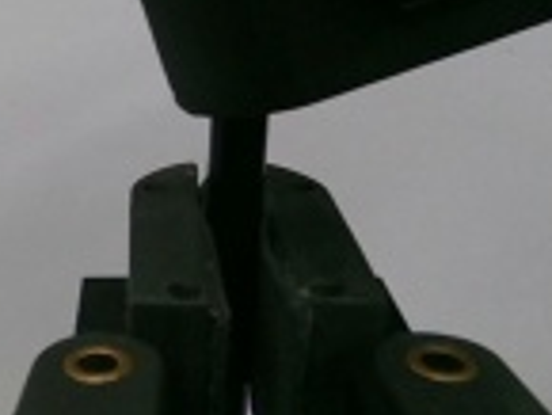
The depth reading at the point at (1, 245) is twenty-five centimetres.
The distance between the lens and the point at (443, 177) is twenty-nine centimetres.
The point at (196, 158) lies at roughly twenty-nine centimetres from the camera.
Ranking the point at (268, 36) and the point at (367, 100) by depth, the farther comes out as the point at (367, 100).
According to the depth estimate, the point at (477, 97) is thirty-three centimetres from the camera.
